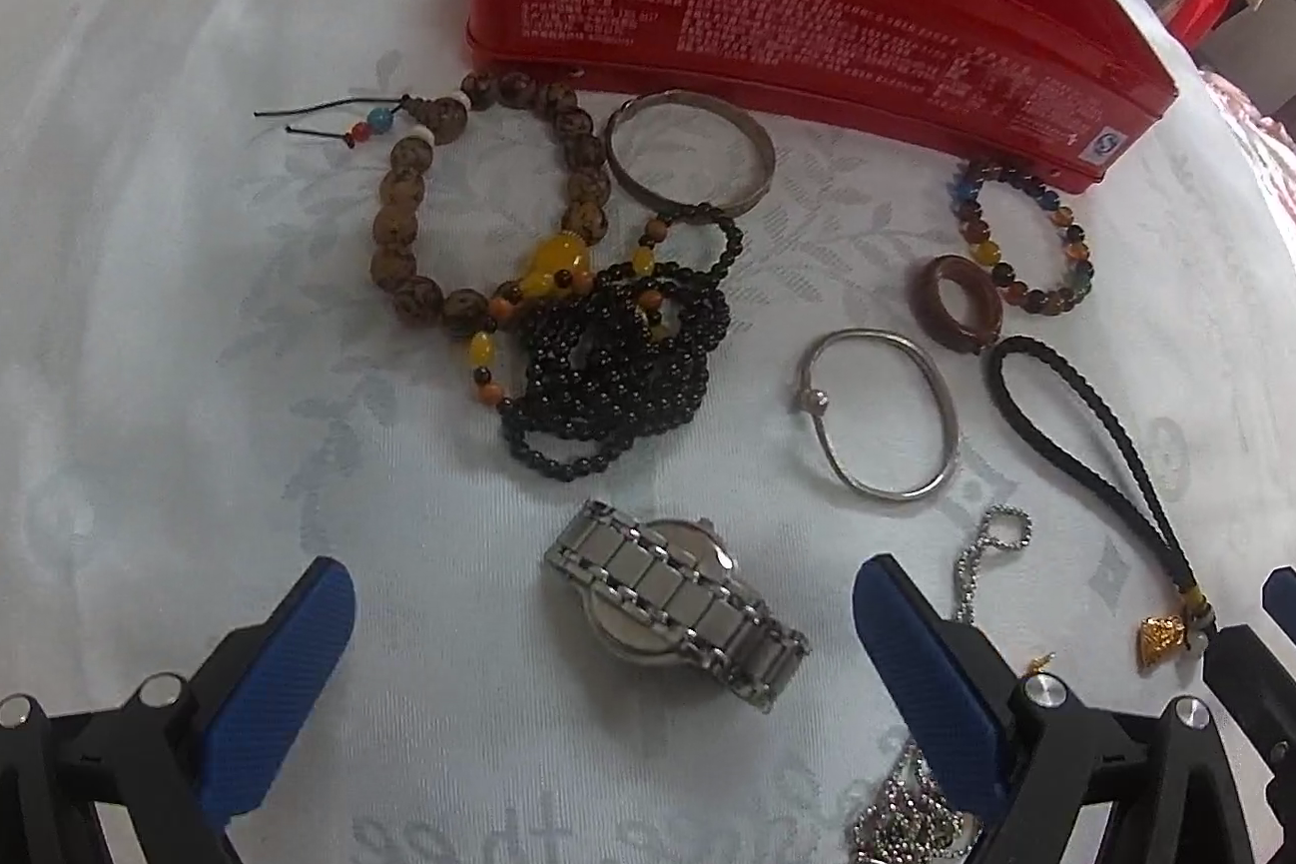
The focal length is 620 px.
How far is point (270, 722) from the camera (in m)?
0.072
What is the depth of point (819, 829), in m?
0.105
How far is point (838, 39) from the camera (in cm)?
14.1
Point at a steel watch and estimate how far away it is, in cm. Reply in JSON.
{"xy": [665, 594], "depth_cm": 10.9}
